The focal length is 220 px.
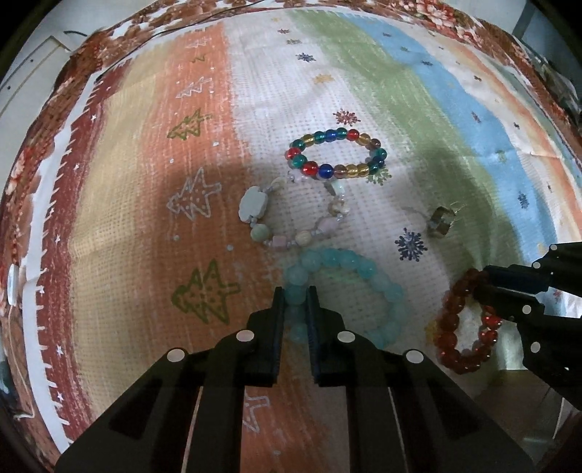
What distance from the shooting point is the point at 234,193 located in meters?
0.139

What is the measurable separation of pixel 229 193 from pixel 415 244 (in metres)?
0.127

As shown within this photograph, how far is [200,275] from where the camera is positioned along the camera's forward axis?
0.122 metres

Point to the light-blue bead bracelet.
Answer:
(378,277)

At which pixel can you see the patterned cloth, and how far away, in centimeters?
(146, 182), 14.2 centimeters

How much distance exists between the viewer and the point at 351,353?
0.069 m

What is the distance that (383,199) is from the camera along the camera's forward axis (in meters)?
0.141

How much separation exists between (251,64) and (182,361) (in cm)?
26.9

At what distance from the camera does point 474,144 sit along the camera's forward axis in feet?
0.541

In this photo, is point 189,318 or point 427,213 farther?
point 427,213

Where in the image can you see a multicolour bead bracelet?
(335, 153)

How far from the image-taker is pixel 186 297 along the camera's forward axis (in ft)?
0.385

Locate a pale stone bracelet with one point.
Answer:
(276, 222)

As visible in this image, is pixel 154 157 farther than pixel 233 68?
No

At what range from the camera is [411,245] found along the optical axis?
13.1 cm

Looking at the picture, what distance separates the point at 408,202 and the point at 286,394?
0.476 ft

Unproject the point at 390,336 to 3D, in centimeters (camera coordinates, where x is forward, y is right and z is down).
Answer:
(11.3, 5.6, 5.6)

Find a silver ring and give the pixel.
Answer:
(442, 222)

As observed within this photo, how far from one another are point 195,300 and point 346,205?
109 millimetres

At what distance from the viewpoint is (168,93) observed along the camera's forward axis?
176 mm

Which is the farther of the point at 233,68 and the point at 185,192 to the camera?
the point at 233,68

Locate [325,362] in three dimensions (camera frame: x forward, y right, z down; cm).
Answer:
(6.9, 1.1, 4.2)
